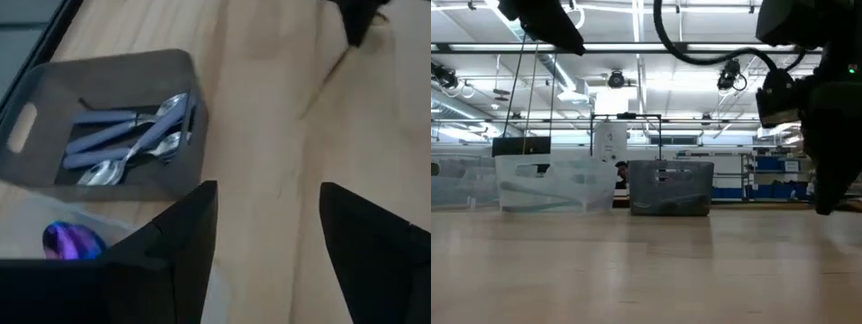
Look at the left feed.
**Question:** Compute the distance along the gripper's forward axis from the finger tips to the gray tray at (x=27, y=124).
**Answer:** 26.1 centimeters

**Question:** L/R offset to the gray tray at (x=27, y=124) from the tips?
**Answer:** left by 25.8 centimeters

